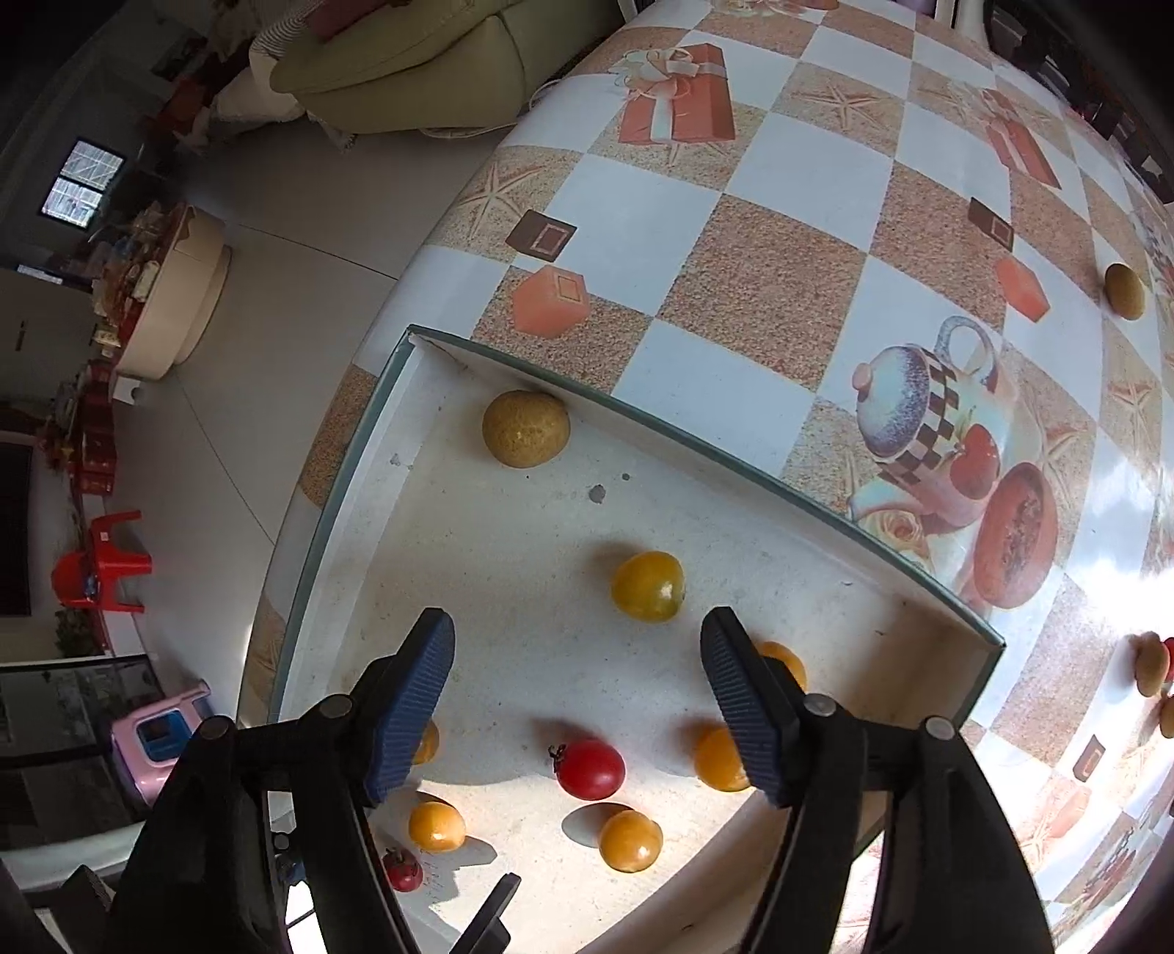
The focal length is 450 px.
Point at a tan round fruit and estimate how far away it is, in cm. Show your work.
Pixel: (523, 425)
Edges: (482, 429), (569, 429)
Size in the image = 569 - 482 = 87 px
Actual size ≈ 2.7 cm
Distance = focal length · actual size / size in the image = 450 · 2.7 / 87 = 14.0 cm
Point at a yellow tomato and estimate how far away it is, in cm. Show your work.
Pixel: (650, 581)
Edges: (611, 586), (684, 586)
Size in the image = 684 - 611 = 73 px
Actual size ≈ 2.1 cm
Distance = focal length · actual size / size in the image = 450 · 2.1 / 73 = 12.9 cm
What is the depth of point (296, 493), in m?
0.194
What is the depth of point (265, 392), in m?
1.068
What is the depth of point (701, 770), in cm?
11.7
